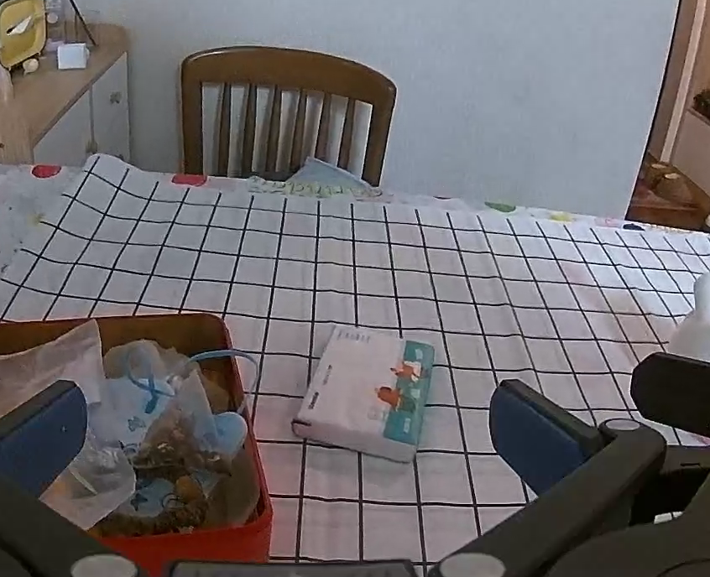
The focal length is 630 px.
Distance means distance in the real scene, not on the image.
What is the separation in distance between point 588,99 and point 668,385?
142.3 centimetres

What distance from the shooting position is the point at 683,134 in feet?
9.737

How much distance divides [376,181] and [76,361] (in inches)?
39.41

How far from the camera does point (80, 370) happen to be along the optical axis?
34.5 centimetres

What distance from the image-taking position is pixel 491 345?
550 mm

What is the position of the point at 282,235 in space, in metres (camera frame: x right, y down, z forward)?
(-0.076, -0.056, 0.659)

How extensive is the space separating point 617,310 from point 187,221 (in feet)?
1.528

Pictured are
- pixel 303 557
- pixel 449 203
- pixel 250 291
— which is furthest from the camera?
pixel 449 203

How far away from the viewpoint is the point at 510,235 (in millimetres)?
723

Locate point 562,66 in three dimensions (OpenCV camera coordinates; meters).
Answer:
(0.501, -0.511, 1.366)

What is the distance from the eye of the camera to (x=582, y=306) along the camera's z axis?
0.617 metres

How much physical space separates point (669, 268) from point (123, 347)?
619mm

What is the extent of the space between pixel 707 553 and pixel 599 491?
0.067 feet

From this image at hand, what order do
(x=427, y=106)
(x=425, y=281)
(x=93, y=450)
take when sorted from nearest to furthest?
(x=93, y=450) < (x=425, y=281) < (x=427, y=106)

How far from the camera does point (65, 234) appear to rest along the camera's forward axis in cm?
59.0

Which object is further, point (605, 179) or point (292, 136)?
point (605, 179)

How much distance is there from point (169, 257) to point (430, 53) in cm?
94.8

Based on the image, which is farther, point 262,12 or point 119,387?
point 262,12

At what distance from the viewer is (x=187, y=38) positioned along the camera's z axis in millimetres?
1252

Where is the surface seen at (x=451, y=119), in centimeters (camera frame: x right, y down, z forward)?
(22.8, -38.8, 141.6)

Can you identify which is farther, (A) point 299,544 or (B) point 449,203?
(B) point 449,203

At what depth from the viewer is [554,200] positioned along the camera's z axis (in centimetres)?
156.4

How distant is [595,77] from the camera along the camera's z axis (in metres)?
1.386
